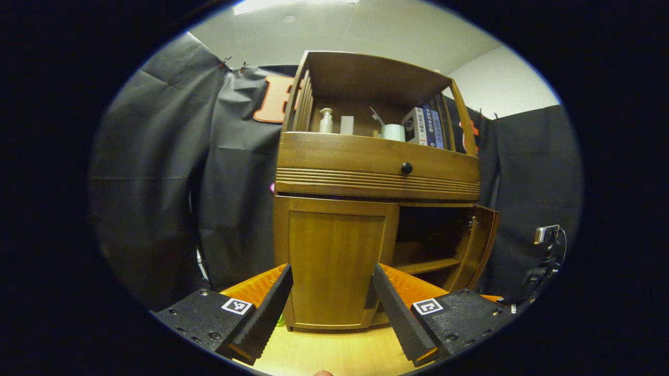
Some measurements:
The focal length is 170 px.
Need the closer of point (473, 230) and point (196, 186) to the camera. Point (473, 230)
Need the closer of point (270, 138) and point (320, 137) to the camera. Point (320, 137)
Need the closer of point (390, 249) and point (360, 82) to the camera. Point (390, 249)
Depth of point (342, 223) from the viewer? 328 mm
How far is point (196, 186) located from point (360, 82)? 795 mm
